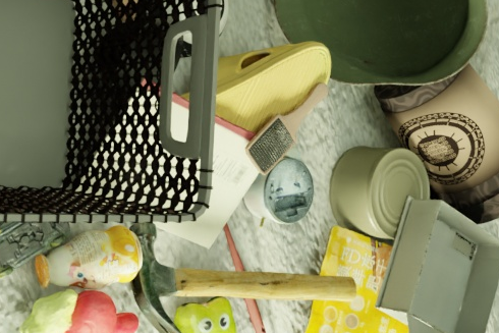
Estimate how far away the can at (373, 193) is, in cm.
128.7
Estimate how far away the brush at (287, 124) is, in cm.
111.3
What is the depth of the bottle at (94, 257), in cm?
99.7
